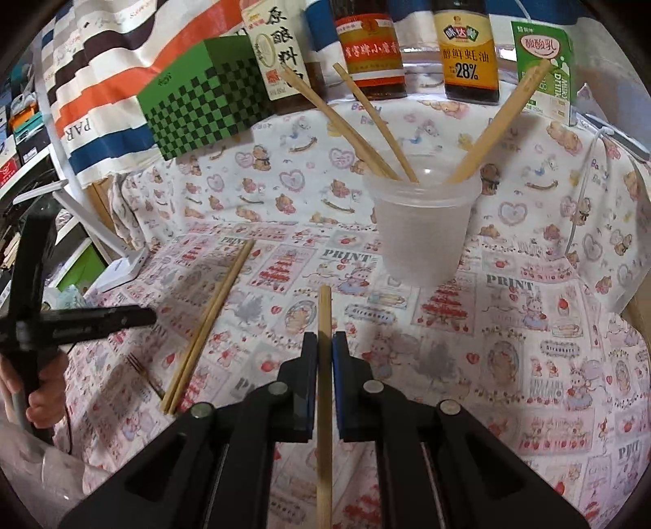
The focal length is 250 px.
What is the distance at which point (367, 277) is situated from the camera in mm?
235

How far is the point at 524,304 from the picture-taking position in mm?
167

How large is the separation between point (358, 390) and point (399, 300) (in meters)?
0.145

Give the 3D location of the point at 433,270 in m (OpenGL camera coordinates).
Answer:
(0.094, 0.003, -0.198)

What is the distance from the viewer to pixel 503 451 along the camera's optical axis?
0.041 metres

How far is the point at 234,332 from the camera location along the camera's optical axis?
218mm

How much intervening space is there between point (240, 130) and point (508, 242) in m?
0.332

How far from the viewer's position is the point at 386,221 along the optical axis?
186 mm

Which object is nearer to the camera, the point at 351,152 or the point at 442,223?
the point at 442,223

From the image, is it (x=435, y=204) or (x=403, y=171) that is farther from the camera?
(x=403, y=171)

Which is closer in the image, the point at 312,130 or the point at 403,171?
the point at 403,171

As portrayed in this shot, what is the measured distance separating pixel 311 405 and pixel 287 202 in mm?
289

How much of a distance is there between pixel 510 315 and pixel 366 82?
0.260 m

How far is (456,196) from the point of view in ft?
0.464

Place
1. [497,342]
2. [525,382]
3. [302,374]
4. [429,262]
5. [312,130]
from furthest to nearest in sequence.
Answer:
[312,130], [429,262], [497,342], [525,382], [302,374]

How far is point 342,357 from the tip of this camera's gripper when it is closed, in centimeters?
3.8

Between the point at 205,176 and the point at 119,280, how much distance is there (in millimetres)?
255

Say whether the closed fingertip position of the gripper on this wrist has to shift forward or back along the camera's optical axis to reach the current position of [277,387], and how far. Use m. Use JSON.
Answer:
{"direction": "back", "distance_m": 0.055}

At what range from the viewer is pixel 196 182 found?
0.348 metres

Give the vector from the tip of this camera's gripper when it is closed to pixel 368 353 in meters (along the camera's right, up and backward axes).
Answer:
(0.032, -0.022, -0.048)

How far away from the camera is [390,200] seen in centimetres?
15.9

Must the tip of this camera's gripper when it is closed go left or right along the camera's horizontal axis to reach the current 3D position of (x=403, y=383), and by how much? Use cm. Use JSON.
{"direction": "right", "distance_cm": 5.4}

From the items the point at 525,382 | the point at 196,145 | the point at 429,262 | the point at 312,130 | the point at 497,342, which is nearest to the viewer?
the point at 525,382

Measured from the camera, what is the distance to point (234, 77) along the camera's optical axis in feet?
0.676

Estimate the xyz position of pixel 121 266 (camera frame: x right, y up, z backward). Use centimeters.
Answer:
(-39.1, 1.6, -36.4)

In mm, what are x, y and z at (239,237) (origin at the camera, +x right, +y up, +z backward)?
(-122, 54, -345)

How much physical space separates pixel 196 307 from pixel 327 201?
0.200 m
